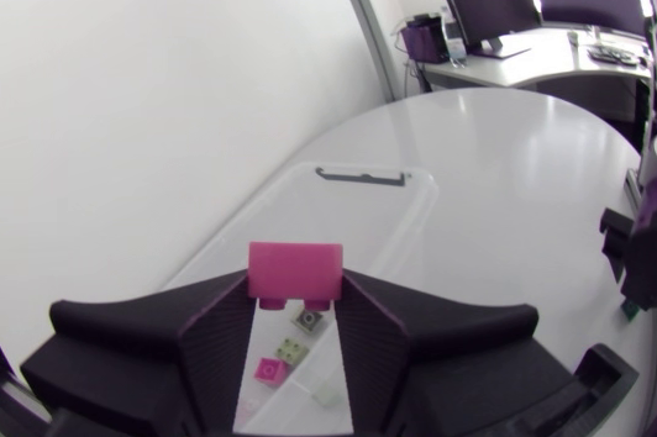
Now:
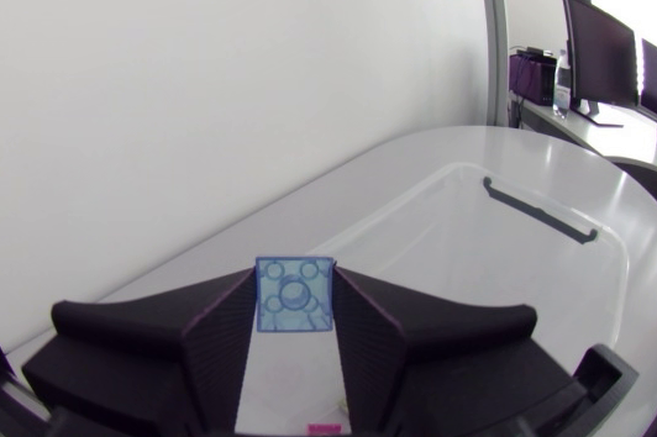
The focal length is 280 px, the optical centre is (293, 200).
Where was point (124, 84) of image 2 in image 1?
[74, 182]
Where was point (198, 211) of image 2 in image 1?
[158, 259]
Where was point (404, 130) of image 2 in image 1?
[311, 136]
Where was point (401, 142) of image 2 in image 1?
[308, 149]
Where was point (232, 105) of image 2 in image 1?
[156, 172]
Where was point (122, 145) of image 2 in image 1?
[88, 227]
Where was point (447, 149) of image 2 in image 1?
[347, 141]
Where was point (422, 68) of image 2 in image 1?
[312, 77]
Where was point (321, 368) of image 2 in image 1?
[257, 334]
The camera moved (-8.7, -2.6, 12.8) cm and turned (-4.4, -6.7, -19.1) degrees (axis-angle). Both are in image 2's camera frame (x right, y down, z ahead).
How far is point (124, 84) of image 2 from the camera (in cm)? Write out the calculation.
Same point in image 1: (74, 182)
Lens distortion: too large to triangulate
Estimated depth ≈ 33.2 cm
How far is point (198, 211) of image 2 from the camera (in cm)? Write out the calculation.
Same point in image 1: (158, 259)
Lens distortion: too large to triangulate
Estimated depth ≈ 48.4 cm
